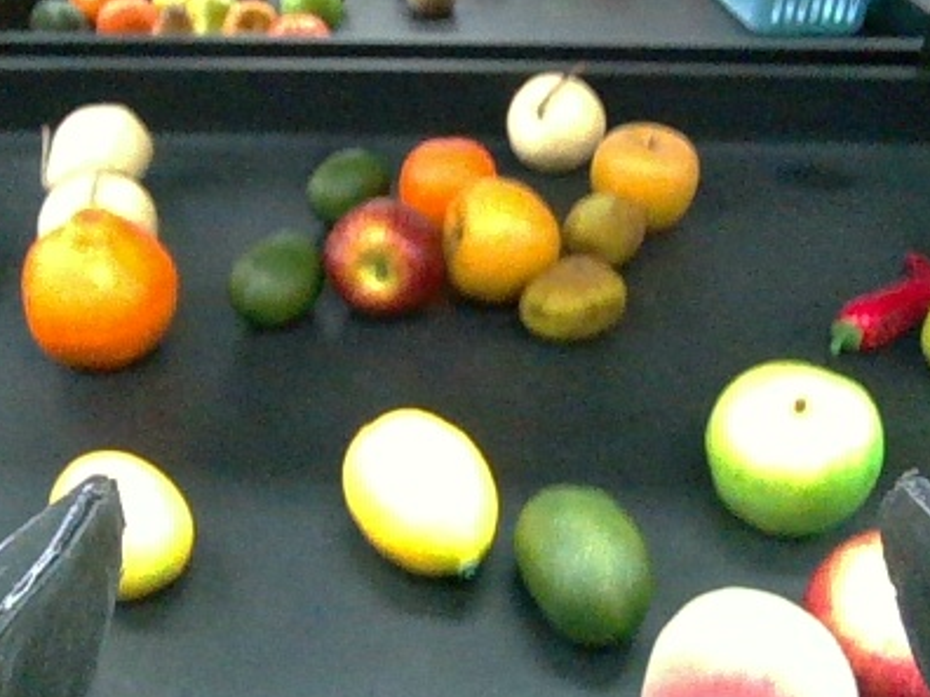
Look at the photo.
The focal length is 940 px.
Determine the left-right offset of the dark green avocado-shaped fruit from the fingertips. Say it as you would aloud.
Seven centimetres to the right.
How much further along its pointing direction must the tool tip go to reach the level of the dark green avocado-shaped fruit? Say it as you would aloud.
Twenty-three centimetres.
How far away from the fingertips is the smooth bright yellow lemon? Say it as you would aloud.
Thirty-five centimetres.
